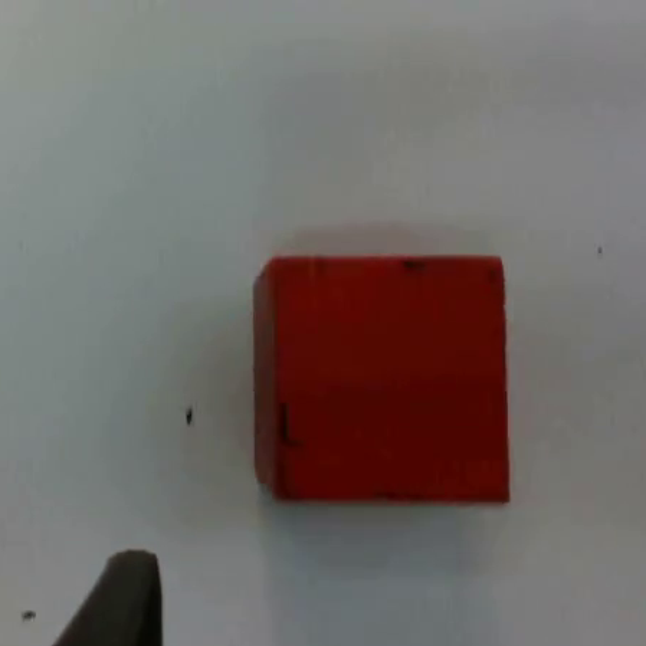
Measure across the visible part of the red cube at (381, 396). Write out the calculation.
Real size ≈ 5.0 cm
Opposite edges: (381, 256), (381, 501)
Size in pixels = 501 − 256 = 245 px
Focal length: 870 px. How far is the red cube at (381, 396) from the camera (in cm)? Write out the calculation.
Distance = focal length × real size ÷ size in pixels = 870 × 5.0 ÷ 245 = 17.8 cm
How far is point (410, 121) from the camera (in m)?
0.229
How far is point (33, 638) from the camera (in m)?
0.223
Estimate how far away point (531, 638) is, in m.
0.227
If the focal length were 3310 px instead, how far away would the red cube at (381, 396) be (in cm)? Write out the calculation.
Distance = focal length × real size ÷ size in pixels = 3310 × 5.0 ÷ 245 = 67.6 cm
